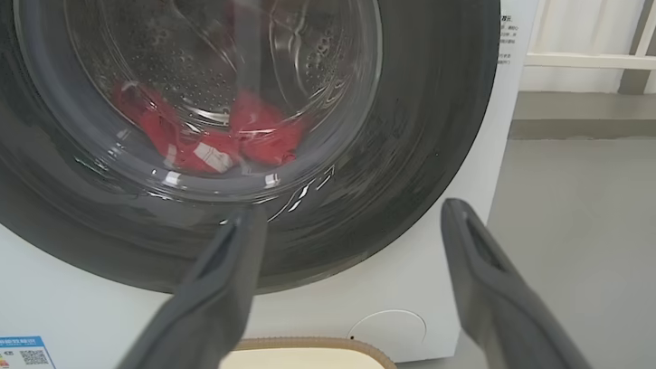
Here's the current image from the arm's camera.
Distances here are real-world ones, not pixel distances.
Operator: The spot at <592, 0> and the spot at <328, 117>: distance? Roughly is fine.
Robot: approximately 1365mm
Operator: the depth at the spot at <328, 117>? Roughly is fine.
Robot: approximately 469mm
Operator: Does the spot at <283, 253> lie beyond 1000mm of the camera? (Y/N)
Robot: N
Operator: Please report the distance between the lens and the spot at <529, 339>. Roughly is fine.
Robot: approximately 64mm
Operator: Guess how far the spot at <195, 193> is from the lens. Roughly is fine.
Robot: approximately 483mm
